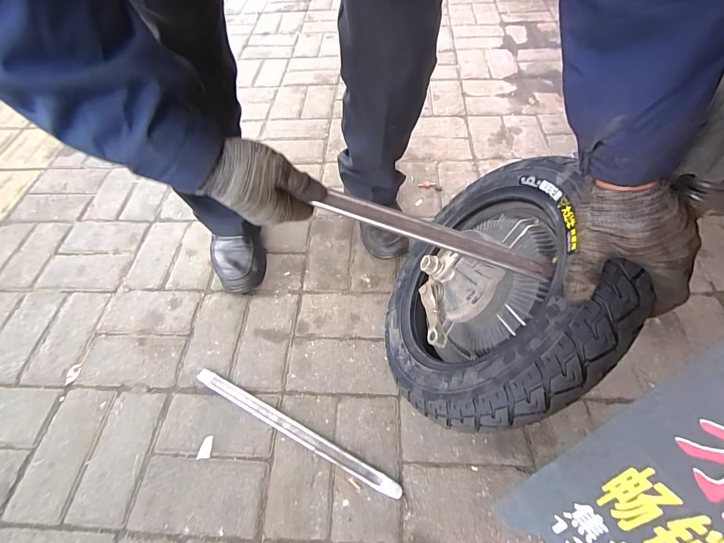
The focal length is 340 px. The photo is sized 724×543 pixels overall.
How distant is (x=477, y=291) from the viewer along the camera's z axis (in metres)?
0.43

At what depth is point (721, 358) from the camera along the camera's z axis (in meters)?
0.17

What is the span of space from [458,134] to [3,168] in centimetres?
133.1

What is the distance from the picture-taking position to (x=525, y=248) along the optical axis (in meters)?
0.44

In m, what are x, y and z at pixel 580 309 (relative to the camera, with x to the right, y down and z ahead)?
(0.196, 0.034, 0.307)

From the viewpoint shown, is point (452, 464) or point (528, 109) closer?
point (452, 464)

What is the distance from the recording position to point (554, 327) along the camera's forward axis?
1.054 feet

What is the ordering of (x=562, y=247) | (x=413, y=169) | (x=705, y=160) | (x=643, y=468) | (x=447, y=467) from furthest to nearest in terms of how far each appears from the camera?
(x=413, y=169), (x=447, y=467), (x=562, y=247), (x=705, y=160), (x=643, y=468)

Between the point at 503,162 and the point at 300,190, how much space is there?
713 millimetres

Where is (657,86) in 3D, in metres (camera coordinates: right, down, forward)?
(0.195, -0.122, 0.225)

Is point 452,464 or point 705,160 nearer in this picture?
point 705,160

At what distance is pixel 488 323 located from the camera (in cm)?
45.6

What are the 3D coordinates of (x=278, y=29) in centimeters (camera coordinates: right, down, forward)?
(-35.1, -101.8, 143.5)

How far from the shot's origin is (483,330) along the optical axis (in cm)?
46.3

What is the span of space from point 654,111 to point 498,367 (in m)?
0.25

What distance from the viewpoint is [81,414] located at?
590 mm

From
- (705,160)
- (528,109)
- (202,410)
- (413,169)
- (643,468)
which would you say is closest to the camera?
(643,468)

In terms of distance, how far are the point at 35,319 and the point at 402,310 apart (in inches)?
29.54

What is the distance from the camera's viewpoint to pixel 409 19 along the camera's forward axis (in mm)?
366

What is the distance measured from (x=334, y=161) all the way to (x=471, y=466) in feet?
2.55

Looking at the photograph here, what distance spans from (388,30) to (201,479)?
664mm

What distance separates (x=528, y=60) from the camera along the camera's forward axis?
3.770ft

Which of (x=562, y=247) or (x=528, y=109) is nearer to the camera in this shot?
(x=562, y=247)
